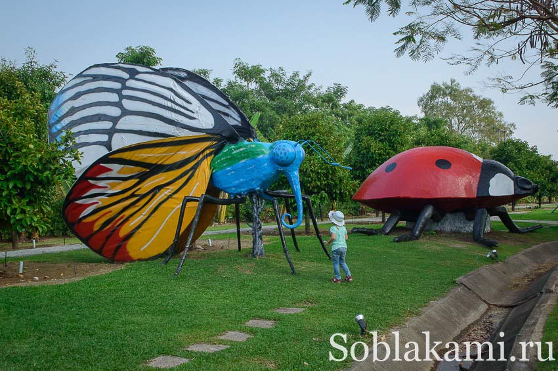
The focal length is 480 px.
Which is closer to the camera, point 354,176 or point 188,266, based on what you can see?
point 188,266

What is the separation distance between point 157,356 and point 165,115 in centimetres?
633

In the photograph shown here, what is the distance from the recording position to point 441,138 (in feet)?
89.4

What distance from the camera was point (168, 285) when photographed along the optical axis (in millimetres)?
7727

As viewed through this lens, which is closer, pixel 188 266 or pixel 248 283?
pixel 248 283

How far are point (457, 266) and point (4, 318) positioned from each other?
28.4 feet

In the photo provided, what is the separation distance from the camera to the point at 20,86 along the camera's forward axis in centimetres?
1348

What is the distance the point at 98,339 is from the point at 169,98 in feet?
20.0

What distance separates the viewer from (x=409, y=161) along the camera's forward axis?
15.5 meters

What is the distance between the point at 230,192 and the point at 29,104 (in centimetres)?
497

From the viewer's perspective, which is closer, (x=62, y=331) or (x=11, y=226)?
(x=62, y=331)

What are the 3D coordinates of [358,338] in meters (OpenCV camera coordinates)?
(0.87, 1.67, 5.20)

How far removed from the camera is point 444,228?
15.9 metres

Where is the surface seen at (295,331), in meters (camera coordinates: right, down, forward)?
(0.19, 1.65, 5.38)

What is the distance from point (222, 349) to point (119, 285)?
3.51 metres

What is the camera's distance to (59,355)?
14.6ft

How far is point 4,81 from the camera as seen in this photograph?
523 inches

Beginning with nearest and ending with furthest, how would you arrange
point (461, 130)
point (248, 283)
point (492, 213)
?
point (248, 283) < point (492, 213) < point (461, 130)

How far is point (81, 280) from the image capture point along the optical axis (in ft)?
26.5

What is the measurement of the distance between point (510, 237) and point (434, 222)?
267 centimetres

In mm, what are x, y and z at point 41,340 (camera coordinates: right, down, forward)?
(-2419, 1575, 4832)

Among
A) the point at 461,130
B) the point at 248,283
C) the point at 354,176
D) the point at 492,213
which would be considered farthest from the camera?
the point at 461,130

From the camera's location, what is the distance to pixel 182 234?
1095cm
